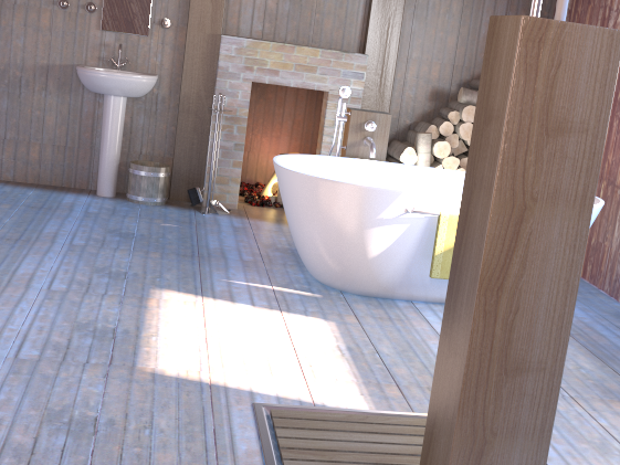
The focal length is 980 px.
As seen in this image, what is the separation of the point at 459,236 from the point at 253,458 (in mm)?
1133

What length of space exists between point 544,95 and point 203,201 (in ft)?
17.8

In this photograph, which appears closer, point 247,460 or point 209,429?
point 247,460

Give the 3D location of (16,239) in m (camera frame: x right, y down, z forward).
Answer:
(-1.69, 0.04, 5.74)

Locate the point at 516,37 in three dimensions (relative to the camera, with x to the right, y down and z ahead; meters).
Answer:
(0.48, -0.46, 2.25)

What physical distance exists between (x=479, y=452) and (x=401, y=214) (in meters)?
2.79

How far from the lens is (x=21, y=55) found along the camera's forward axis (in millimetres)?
7339

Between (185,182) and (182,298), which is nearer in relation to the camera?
(182,298)

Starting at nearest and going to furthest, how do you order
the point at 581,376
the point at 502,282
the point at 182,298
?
1. the point at 502,282
2. the point at 581,376
3. the point at 182,298

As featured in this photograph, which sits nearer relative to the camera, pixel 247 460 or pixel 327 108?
pixel 247 460

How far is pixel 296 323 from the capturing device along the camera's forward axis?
478 cm

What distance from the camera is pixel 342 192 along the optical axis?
513cm

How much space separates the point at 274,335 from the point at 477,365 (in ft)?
7.31

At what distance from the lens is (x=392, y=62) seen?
7612mm

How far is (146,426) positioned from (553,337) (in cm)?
155

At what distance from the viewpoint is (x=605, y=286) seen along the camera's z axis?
20.9ft

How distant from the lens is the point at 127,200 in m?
7.35

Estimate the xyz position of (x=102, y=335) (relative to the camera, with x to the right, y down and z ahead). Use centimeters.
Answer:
(-89, 44, 424)

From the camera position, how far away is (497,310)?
7.78 feet

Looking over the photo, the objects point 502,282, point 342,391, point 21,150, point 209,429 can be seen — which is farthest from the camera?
point 21,150

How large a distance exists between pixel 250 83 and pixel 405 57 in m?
1.27

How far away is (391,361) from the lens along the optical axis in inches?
172

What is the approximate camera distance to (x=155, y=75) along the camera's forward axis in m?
7.21
